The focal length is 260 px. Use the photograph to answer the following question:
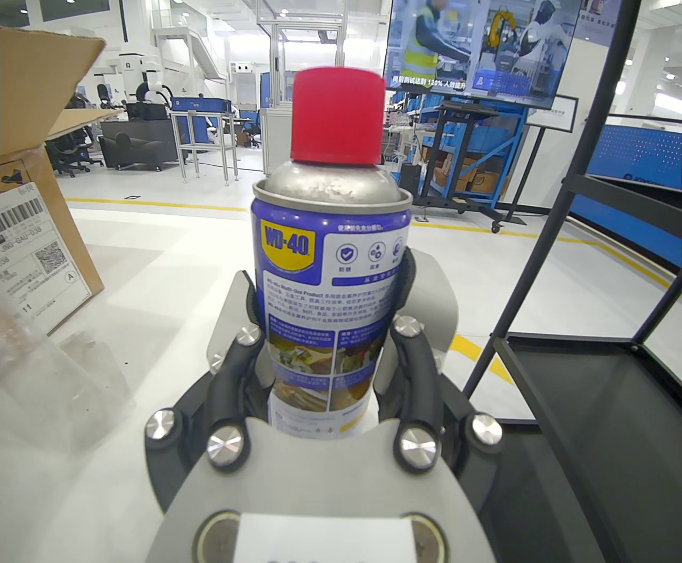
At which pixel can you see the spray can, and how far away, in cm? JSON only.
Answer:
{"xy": [325, 234], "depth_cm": 7.7}

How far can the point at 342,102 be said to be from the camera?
75 mm

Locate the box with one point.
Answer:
(32, 240)

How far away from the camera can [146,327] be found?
250 millimetres

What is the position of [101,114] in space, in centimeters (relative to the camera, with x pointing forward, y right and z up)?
(26.6, -26.3, 17.8)

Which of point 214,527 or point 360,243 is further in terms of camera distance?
point 360,243

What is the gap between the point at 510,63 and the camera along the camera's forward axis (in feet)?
6.348

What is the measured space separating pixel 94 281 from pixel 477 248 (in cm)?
230.7

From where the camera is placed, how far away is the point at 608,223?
2.200m

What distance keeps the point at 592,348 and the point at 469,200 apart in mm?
2442

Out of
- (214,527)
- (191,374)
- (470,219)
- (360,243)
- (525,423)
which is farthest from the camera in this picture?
(470,219)

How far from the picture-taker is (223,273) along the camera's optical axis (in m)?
0.337

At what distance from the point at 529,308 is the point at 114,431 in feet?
5.702

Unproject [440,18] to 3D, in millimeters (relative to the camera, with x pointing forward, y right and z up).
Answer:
(1871, 853, 2024)

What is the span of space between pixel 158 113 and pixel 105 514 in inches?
166.78

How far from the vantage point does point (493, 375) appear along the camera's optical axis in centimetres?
105.2

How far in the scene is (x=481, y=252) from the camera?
6.559 ft

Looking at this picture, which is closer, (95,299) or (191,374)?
(191,374)

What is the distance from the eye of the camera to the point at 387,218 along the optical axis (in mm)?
81
